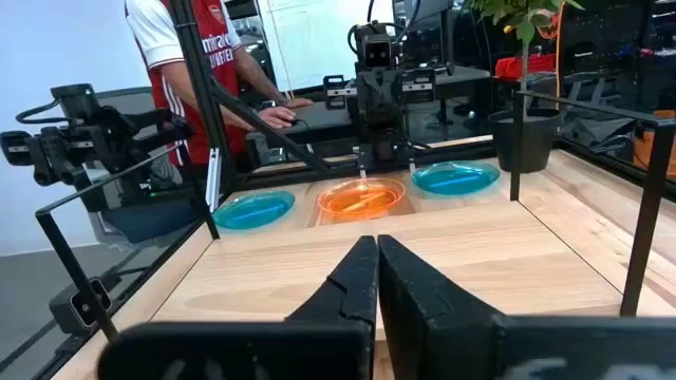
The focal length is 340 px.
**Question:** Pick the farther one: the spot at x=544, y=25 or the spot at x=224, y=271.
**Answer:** The spot at x=544, y=25.

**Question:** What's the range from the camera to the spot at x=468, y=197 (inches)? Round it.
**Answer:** 22 inches.

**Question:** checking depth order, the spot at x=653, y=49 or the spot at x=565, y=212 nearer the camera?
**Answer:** The spot at x=565, y=212.

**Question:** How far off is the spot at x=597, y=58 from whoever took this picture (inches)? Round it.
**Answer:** 85 inches.

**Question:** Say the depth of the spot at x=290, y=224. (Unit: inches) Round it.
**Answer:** 23 inches.

